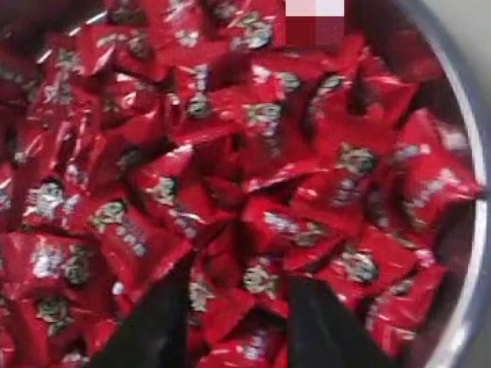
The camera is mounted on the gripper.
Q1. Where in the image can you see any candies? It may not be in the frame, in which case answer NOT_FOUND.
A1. (204,122)

